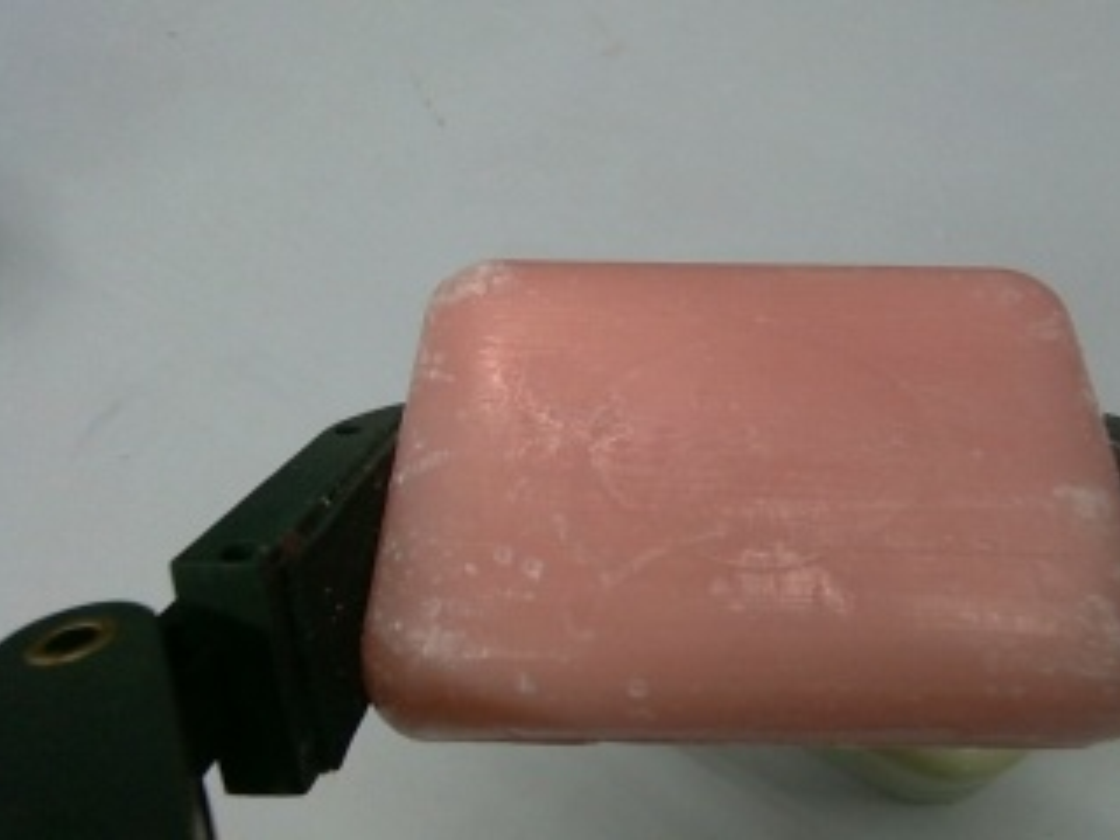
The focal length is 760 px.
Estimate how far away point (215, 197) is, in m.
0.278
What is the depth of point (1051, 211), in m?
0.228
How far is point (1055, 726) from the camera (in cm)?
6.6
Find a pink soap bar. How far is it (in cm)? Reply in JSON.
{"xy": [761, 526], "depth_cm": 7.0}
